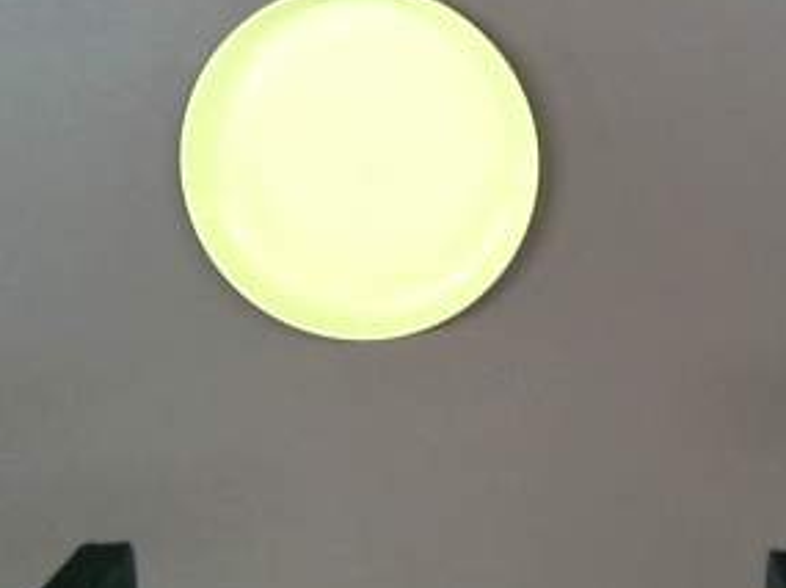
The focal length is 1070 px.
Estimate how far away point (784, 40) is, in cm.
54.5
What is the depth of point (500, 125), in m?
0.55
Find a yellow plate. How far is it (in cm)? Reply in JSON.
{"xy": [357, 155], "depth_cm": 55.7}
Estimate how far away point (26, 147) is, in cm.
56.4
